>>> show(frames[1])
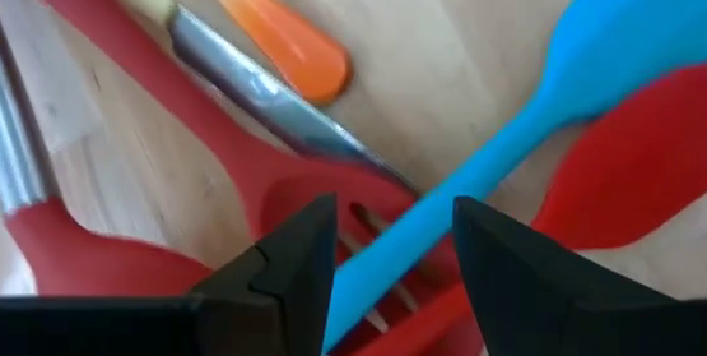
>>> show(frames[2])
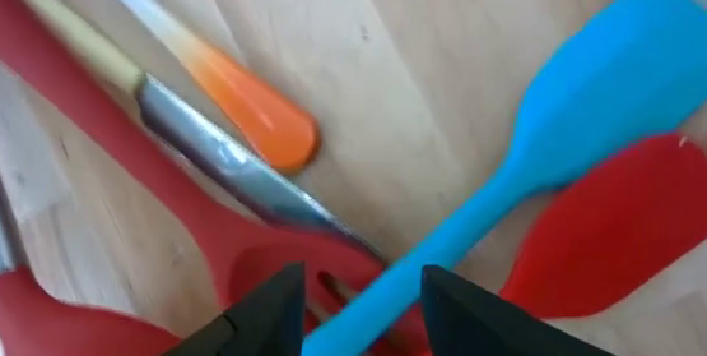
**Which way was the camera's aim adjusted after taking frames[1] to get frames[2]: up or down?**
up

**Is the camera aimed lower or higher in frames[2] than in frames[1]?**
higher

